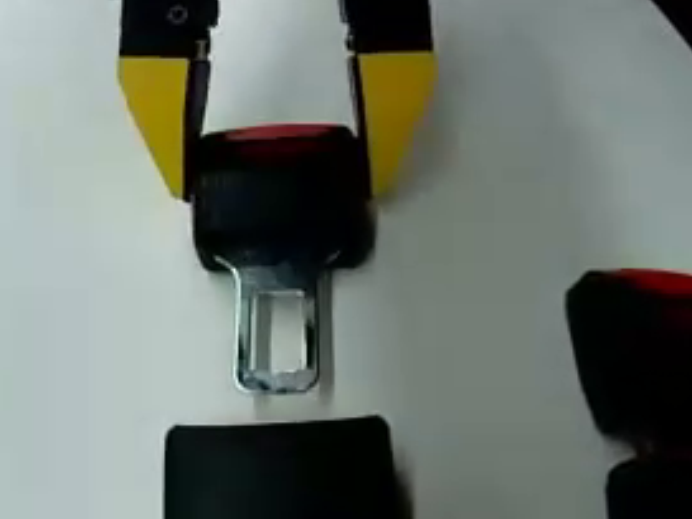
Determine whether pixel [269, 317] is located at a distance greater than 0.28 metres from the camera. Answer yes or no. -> No.
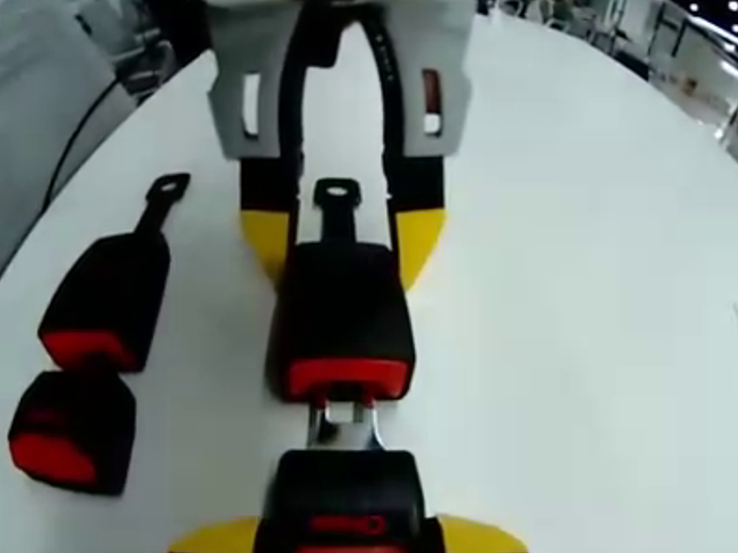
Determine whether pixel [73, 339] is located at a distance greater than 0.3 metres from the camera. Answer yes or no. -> No.
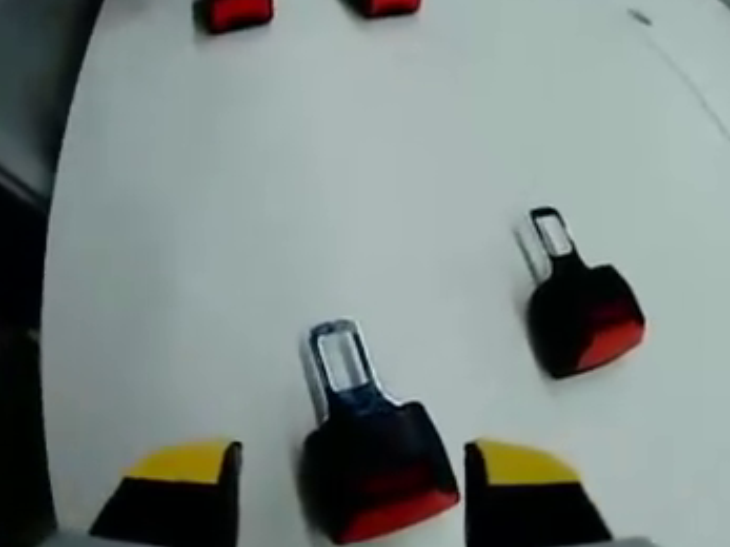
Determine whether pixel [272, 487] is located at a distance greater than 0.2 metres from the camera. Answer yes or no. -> No.
